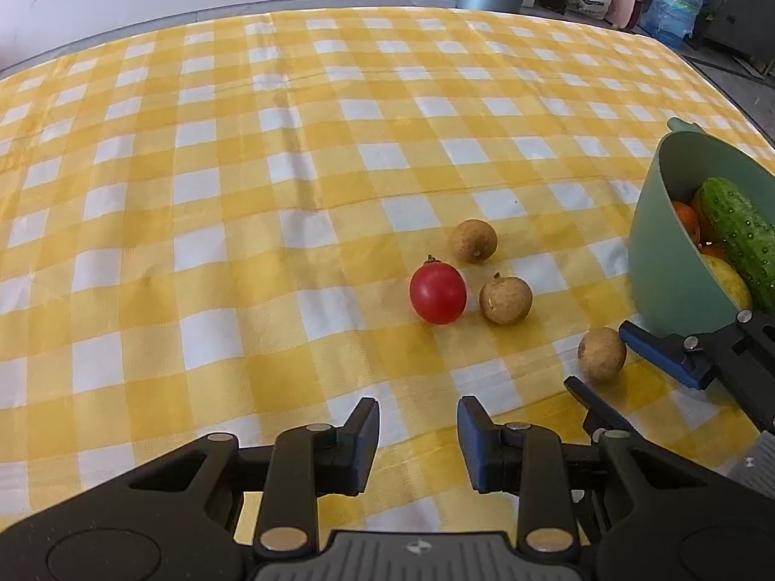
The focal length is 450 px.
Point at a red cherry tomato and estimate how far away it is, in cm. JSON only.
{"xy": [438, 291], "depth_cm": 21.8}
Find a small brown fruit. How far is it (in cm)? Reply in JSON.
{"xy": [505, 296], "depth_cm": 22.4}
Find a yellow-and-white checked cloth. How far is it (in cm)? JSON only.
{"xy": [182, 230], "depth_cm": 23.1}
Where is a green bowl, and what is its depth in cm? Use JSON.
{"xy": [677, 293], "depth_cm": 20.4}
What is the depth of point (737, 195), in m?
0.228
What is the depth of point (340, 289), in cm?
22.9
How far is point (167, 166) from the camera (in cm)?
25.6
